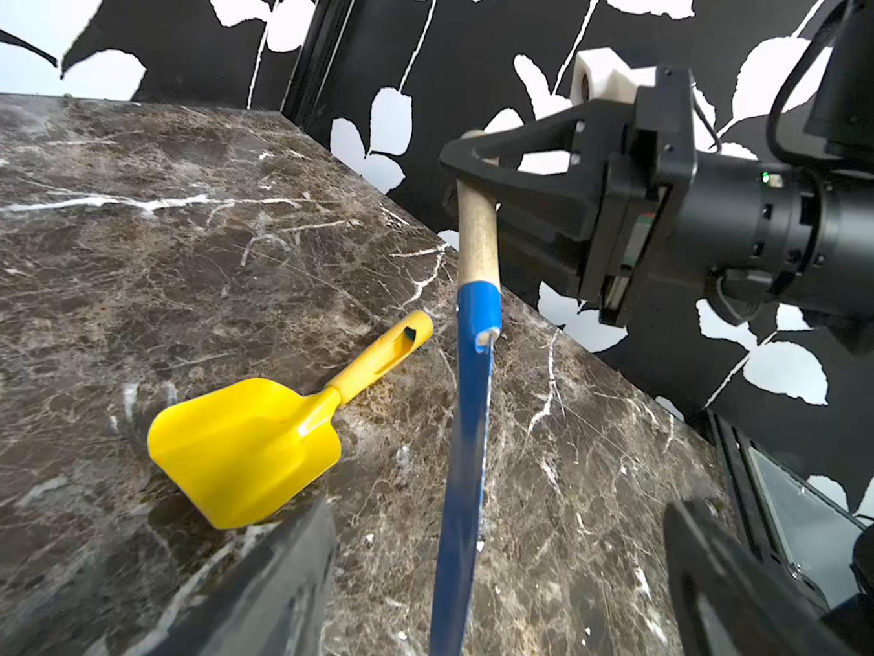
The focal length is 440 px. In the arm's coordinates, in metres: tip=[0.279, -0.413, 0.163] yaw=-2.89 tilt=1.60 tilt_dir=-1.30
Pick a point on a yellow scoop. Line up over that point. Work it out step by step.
Yellow scoop: pixel (242, 447)
Spot straight below the gripper: below the image
Offset right in the image ≈ -0.075 m
Offset up in the image ≈ 0.099 m
Image right, in the arm's axes = (cos(yaw), sin(yaw)) = (cos(-2.89), sin(-2.89)) = (-0.969, -0.249)
Image up, in the arm's axes = (-sin(yaw), cos(yaw)) = (0.249, -0.969)
Move = offset right × image right + offset up × image up = -0.075 × (-0.969, -0.249) + 0.099 × (0.249, -0.969) = (0.097, -0.077) m
Goal = tip + move = (0.279, -0.413) + (0.097, -0.077) = (0.376, -0.490) m
Distance to move = √(0.097² + (-0.077)²) = 0.124 m
Lined up to begin with (within 0.02 m)? 0.124 ≥ 0.02, so no
